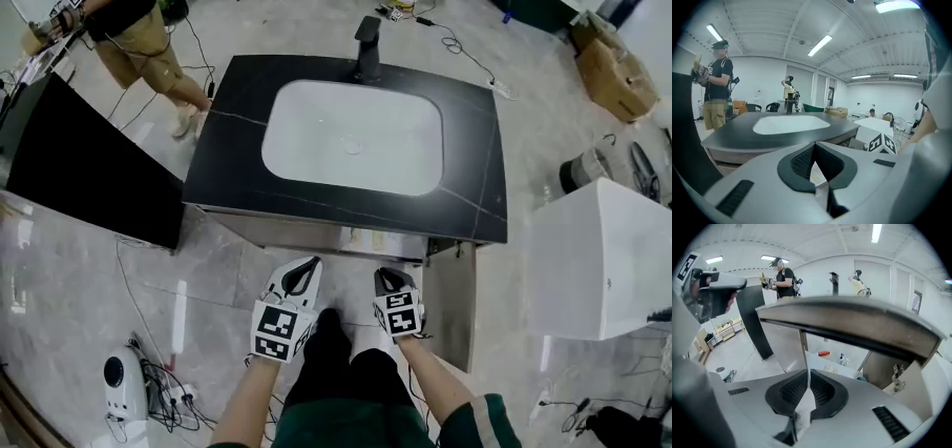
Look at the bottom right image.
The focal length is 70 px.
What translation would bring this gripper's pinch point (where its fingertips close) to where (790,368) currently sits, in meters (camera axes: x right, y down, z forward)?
(-0.149, 0.191, 0.362)

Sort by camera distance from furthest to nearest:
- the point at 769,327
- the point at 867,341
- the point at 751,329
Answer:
the point at 751,329 → the point at 769,327 → the point at 867,341

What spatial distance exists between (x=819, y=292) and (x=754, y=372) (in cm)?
350.5

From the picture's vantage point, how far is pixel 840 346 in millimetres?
1119

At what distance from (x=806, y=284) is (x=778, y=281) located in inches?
108.15

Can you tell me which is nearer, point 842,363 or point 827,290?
point 842,363

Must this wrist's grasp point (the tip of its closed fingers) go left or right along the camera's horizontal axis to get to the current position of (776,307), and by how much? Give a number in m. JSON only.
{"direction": "left", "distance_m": 0.115}

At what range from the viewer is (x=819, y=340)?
4.453 feet

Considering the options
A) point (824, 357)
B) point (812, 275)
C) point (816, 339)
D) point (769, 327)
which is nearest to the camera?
point (769, 327)

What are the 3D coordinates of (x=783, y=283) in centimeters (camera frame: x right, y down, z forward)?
(-43.7, -83.8, 82.8)

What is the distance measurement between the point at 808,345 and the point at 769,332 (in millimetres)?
943

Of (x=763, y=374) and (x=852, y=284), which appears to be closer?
(x=763, y=374)

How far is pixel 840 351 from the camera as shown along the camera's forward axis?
1037 mm

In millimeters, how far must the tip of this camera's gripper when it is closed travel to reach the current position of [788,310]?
168

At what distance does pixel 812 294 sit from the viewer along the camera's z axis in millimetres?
2958

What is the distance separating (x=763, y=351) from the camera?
877 millimetres

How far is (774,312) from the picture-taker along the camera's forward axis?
23.4 cm

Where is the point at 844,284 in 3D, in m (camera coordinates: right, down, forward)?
(1.403, -2.141, 2.129)

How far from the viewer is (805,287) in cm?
296.0

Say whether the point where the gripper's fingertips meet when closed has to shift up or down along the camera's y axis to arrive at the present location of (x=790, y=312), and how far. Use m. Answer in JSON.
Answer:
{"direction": "up", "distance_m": 0.126}

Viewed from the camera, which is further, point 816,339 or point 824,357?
point 816,339

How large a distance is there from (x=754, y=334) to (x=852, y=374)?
1.180 m

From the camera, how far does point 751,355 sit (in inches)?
39.02

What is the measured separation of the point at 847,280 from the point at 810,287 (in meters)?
1.762

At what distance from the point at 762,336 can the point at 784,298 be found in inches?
28.61

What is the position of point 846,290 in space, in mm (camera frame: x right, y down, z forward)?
(1471, -1909, 2233)

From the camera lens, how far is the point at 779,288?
3.075 feet
